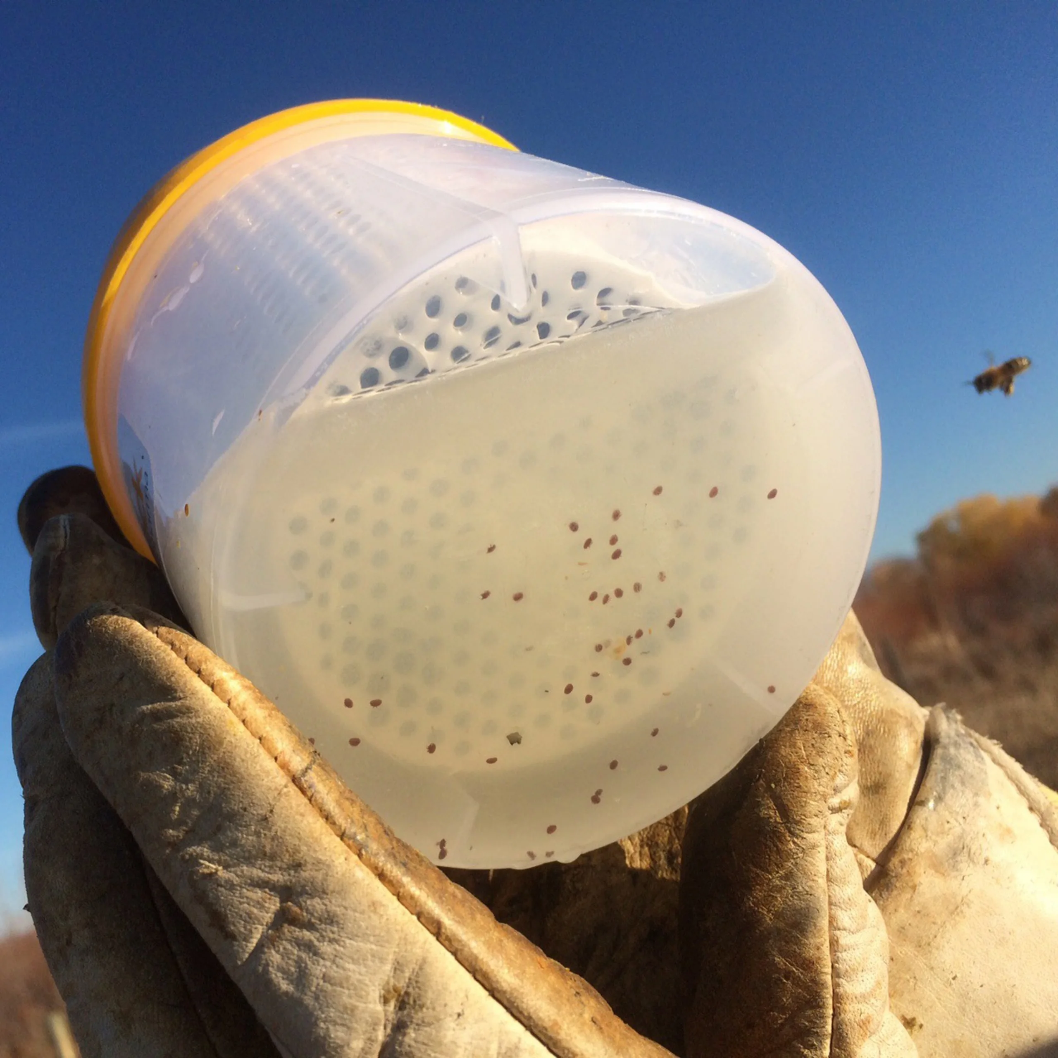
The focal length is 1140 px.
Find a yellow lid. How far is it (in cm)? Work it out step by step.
Location: (167, 227)
Edge pixels: (82, 391), (342, 99)
Span in pixels = √((342 - 82)² + (391 - 99)²) = 391 px
True span ≈ 7.3 cm
Distance = focal length · true span / span in pixels = 1140 · 7.3 / 391 = 21.3 cm
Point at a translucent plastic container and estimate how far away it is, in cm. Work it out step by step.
Location: (486, 469)
Edge pixels: (137, 215), (797, 691)
Span in pixels = √((797 - 137)² + (691 - 215)²) = 814 px
True span ≈ 13.7 cm
Distance = focal length · true span / span in pixels = 1140 · 13.7 / 814 = 19.2 cm
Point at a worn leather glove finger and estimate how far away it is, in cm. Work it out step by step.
Location: (89, 575)
Edge pixels: (29, 568), (168, 587)
Span in pixels = √((168 - 29)² + (587 - 568)²) = 140 px
True span ≈ 2.6 cm
Distance = focal length · true span / span in pixels = 1140 · 2.6 / 140 = 21.2 cm
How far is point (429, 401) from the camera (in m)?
0.175
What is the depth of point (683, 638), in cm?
21.1
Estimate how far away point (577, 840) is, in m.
0.218
